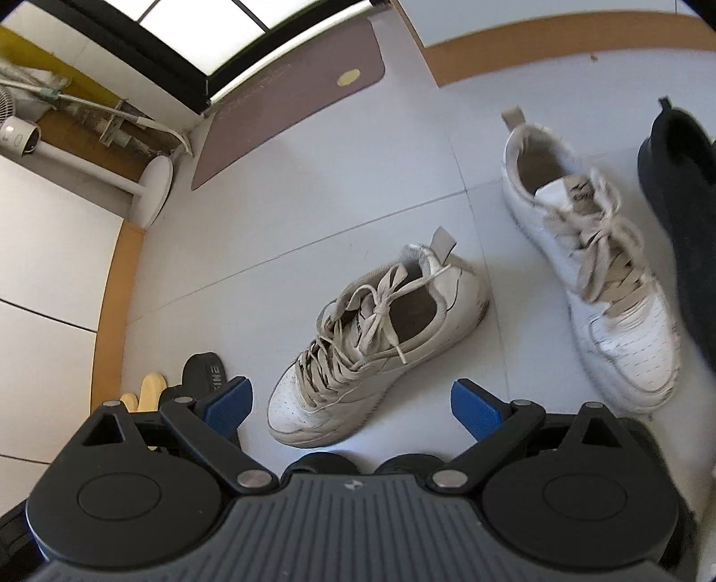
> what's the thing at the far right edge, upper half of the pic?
It's a black shoe, partly cut off by the edge of the picture.
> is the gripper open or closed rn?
It's open, with the two blue-tipped fingers spread apart.
> Guess how far the grey floor at (287, 215) is from the lens.
~0.528 meters.
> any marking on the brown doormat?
Yes, it has a yellowish oval spot near one end.
